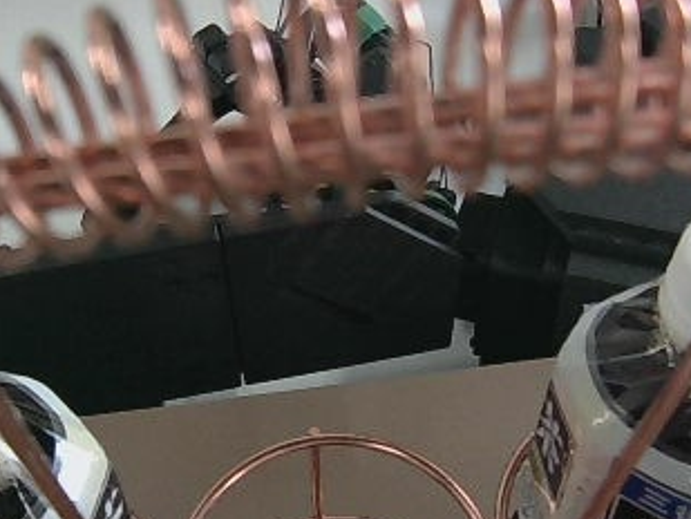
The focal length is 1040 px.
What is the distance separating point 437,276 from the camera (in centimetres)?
47.0

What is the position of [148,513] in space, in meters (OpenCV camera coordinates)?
(-0.075, 0.097, 0.393)

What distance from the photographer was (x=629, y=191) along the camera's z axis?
46.3cm

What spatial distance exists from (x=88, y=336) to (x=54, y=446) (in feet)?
0.777

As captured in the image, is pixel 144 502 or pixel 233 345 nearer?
pixel 144 502

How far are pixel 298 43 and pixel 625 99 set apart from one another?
37 mm

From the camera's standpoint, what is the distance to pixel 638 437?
0.164 m

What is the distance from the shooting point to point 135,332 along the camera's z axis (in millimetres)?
452

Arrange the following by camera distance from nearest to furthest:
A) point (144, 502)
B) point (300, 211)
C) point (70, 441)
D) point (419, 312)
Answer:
point (70, 441) < point (144, 502) < point (300, 211) < point (419, 312)

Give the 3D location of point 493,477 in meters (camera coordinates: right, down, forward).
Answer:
(0.057, 0.084, 0.404)

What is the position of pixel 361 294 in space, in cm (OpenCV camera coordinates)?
(0.7, 1.6, 46.6)

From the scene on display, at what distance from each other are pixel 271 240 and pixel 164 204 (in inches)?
13.66

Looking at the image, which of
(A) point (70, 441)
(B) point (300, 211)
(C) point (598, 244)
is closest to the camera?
(A) point (70, 441)

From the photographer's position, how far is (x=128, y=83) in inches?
3.47

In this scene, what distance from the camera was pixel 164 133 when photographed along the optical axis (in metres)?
0.082

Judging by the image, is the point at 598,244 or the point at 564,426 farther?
the point at 598,244

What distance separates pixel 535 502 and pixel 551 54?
204 mm

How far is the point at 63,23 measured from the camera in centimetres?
73.5

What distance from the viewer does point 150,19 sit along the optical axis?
736 millimetres

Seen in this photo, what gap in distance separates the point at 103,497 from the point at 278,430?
193mm

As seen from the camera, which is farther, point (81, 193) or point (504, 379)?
point (504, 379)

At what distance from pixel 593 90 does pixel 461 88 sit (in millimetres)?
10

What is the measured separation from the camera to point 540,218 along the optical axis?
18.77 inches
